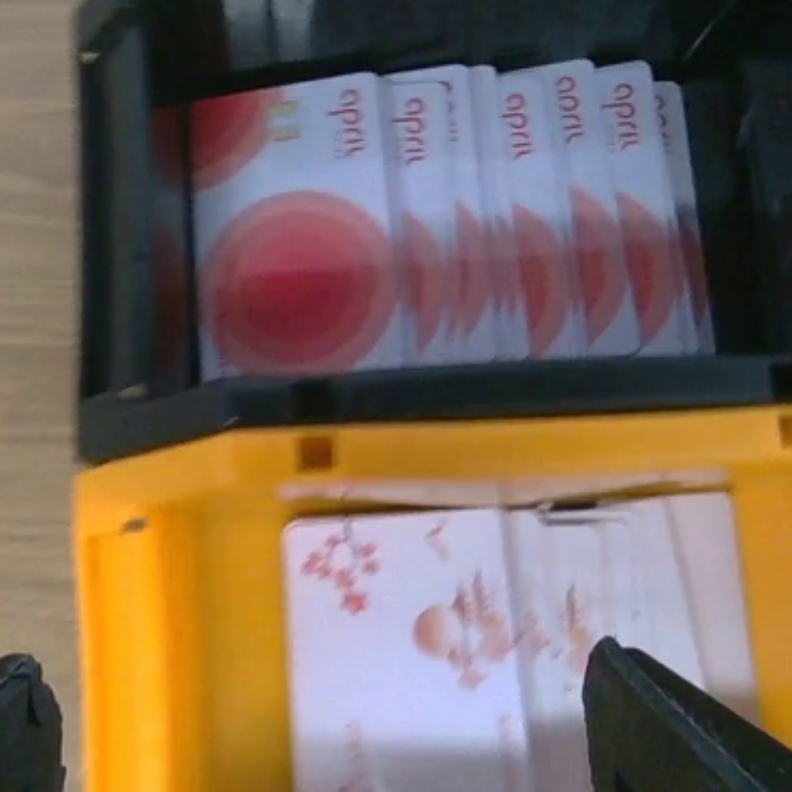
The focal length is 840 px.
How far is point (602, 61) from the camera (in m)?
0.231
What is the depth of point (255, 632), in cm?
20.7
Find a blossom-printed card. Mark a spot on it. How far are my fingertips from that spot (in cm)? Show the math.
Where the fingertips would meet: pixel (322, 698), depth ≈ 9.6 cm
Blossom-printed card: pixel (403, 641), depth ≈ 20.4 cm
Ahead = object depth - fingertip depth = 20.4 - 9.6 = 10.8 cm
Right of the fingertips ≈ 2.0 cm
Down from the fingertips ≈ 2.3 cm
Straight-line distance = √(ahead² + right² + down²) = √(10.8² + 2.0² + 2.3²) = 11.2 cm
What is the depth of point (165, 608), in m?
0.178
